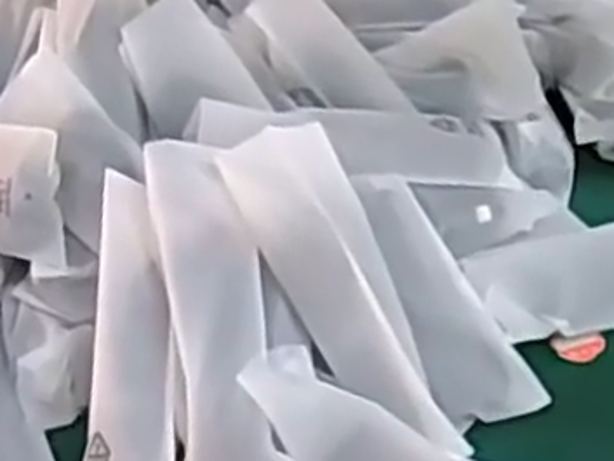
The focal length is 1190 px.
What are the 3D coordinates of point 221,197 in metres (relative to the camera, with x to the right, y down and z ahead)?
(-0.036, -0.014, 0.505)

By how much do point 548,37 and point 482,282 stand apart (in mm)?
194

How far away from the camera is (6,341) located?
0.530m

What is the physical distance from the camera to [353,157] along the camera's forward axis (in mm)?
577

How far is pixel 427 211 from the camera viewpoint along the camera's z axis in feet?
1.790

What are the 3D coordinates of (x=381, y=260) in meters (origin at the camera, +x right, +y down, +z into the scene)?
(0.032, 0.013, 0.512)

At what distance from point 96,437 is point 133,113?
0.575 feet

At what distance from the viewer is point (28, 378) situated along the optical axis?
0.519 m

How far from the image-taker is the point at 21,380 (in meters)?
0.517

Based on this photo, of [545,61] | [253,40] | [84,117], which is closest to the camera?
[84,117]

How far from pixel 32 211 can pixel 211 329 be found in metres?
0.102

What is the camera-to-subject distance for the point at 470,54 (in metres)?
0.597

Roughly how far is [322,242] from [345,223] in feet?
0.045

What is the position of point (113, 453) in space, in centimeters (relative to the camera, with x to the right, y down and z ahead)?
(-7.9, 9.0, 47.6)

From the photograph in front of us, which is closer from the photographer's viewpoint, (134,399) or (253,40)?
(134,399)

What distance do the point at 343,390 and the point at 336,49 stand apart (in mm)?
184

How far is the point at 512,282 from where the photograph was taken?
543 mm

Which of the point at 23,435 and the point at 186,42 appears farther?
the point at 186,42

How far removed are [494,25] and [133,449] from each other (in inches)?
10.89

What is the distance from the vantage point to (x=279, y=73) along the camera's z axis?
584 millimetres

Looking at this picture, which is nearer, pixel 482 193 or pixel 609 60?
pixel 482 193

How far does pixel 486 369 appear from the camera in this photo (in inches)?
20.18

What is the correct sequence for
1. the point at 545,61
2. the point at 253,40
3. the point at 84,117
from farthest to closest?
the point at 545,61
the point at 253,40
the point at 84,117
